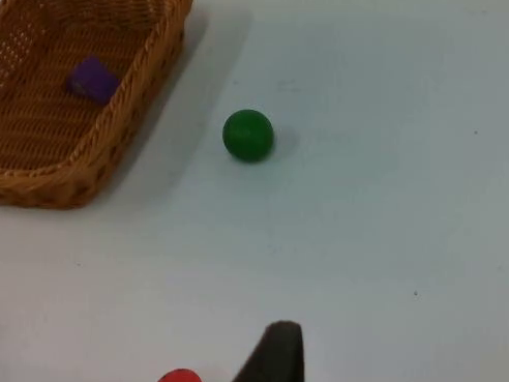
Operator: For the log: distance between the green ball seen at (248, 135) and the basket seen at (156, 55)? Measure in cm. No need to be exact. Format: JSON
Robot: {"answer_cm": 13}
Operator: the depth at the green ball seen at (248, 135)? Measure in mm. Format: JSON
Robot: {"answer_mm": 524}
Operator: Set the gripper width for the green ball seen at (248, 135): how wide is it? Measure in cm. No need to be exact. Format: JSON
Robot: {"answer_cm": 4}
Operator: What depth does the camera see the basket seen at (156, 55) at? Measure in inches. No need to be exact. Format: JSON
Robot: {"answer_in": 23}
